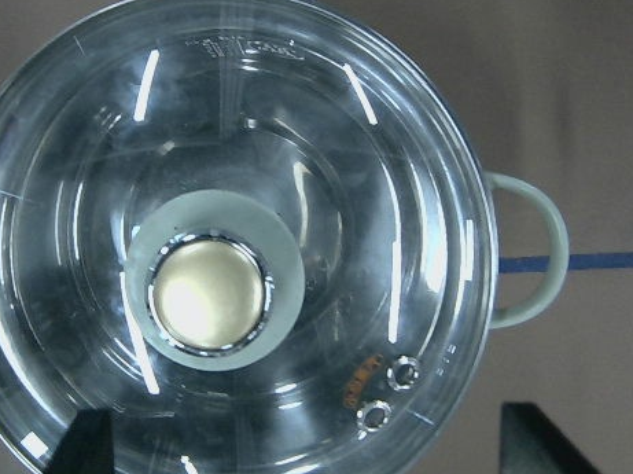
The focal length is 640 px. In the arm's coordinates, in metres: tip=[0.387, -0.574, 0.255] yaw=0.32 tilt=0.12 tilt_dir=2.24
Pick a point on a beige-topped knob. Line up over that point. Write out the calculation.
Beige-topped knob: pixel (206, 286)
Spot straight below the gripper: (290, 278)
Error right in the picture: about -0.031 m
Error up in the picture: about 0.025 m
Picture right, in the arm's axes = (cos(yaw), sin(yaw)) = (cos(0.32), sin(0.32)) = (0.949, 0.315)
Picture up, in the arm's axes = (-sin(yaw), cos(yaw)) = (-0.315, 0.949)
Move = error right * picture right + error up * picture up = -0.031 * (0.949, 0.315) + 0.025 * (-0.315, 0.949) = (-0.037, 0.014) m
New position = tip + move = (0.387, -0.574) + (-0.037, 0.014) = (0.350, -0.560) m
Length of the move = sqrt((-0.037)^2 + 0.014^2) = 0.040 m
Lined up before moving (within 0.02 m)? 0.040 >= 0.02, so no
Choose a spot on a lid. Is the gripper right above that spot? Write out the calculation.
Lid: pixel (219, 230)
Spot straight below the gripper: (290, 278)
Error right in the picture: about -0.027 m
Error up in the picture: about 0.044 m
Picture right, in the arm's axes = (cos(yaw), sin(yaw)) = (cos(0.32), sin(0.32)) = (0.949, 0.315)
Picture up, in the arm's axes = (-sin(yaw), cos(yaw)) = (-0.315, 0.949)
Move = error right * picture right + error up * picture up = -0.027 * (0.949, 0.315) + 0.044 * (-0.315, 0.949) = (-0.039, 0.033) m
New position = tip + move = (0.387, -0.574) + (-0.039, 0.033) = (0.348, -0.541) m
Length of the move = sqrt((-0.039)^2 + 0.033^2) = 0.051 m
Lined up (within 0.02 m)? 0.051 >= 0.02, so no
